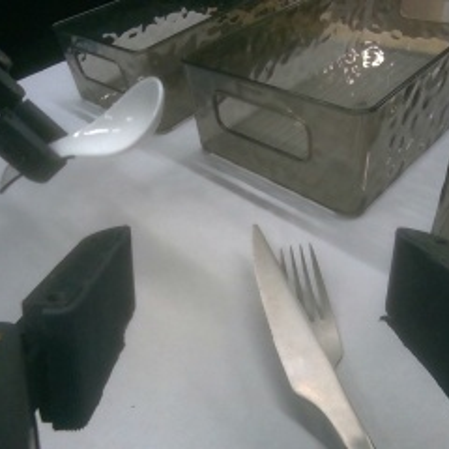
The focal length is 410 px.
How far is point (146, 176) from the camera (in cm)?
32.7
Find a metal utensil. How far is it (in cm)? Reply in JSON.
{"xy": [311, 375], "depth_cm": 17.3}
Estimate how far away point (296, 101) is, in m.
0.231
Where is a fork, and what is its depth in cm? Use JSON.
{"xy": [307, 285], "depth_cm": 22.6}
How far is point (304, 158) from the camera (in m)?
0.257
